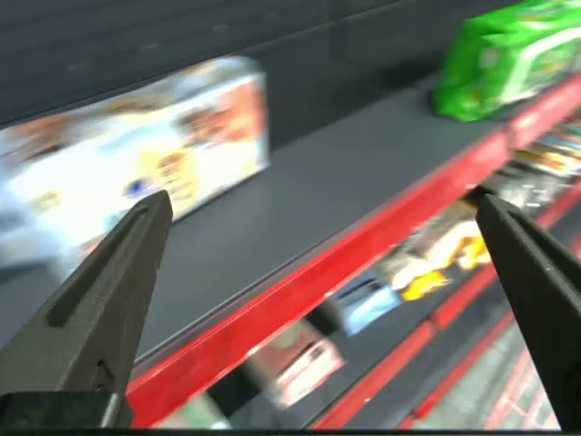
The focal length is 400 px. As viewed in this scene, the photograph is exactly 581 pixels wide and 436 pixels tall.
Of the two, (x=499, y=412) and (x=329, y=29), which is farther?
(x=499, y=412)

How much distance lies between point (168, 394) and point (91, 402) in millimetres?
255

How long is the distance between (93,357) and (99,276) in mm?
21

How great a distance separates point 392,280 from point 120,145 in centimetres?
59.8

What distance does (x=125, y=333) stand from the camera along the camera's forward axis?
94mm

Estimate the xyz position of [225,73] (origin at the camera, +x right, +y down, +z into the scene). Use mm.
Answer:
(-58, -129, 355)

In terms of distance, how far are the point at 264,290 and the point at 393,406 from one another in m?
0.865

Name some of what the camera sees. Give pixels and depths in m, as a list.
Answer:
- dark shelf board (322, 182): 0.408 m
- white printed pack (118, 144): 0.304 m
- green wipes pack (516, 55): 0.421 m

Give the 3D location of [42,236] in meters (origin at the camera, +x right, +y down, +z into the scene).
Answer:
(-0.202, 0.015, 0.323)

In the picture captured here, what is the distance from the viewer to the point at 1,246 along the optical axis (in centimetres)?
33.7

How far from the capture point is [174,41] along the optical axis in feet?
1.632

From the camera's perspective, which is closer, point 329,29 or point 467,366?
point 329,29

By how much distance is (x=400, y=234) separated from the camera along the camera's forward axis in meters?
0.393

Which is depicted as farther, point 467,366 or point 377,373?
point 467,366

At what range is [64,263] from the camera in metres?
0.335

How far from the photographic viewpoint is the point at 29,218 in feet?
0.999

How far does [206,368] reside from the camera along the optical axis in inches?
12.05

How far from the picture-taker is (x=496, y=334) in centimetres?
115.5
